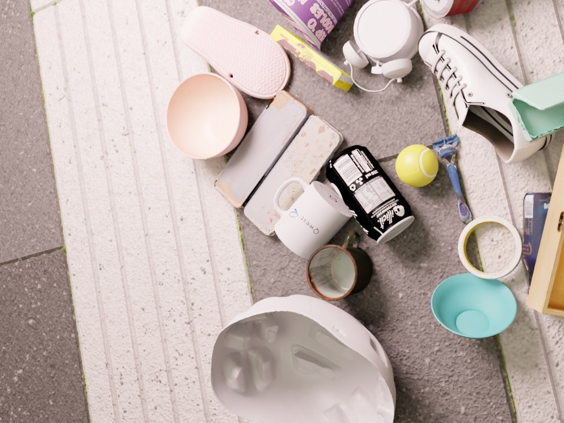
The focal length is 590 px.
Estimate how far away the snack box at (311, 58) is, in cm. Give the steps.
Opposite edges: (273, 29), (351, 87)
Physical span ≈ 16.0 cm
Span in pixels = √((351 - 273)² + (87 - 29)²) = 97 px
Distance from the camera = focal length · physical span / span in pixels = 590 · 16.0 / 97 = 97.3 cm
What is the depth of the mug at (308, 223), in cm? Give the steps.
Opposite edges: (331, 187), (280, 241)
Physical span ≈ 11.9 cm
Span in pixels = √((331 - 280)² + (241 - 187)²) = 74 px
Distance from the camera = focal length · physical span / span in pixels = 590 · 11.9 / 74 = 94.9 cm
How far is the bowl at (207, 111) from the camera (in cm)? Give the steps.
Opposite edges: (206, 72), (206, 160)
Physical span ≈ 15.2 cm
Span in pixels = 160 - 72 = 88 px
Distance from the camera = focal length · physical span / span in pixels = 590 · 15.2 / 88 = 101.9 cm
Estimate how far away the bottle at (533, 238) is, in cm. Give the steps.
Opposite edges: (548, 191), (529, 285)
Physical span ≈ 13.6 cm
Span in pixels = √((548 - 529)² + (285 - 191)²) = 96 px
Distance from the camera = focal length · physical span / span in pixels = 590 · 13.6 / 96 = 83.6 cm
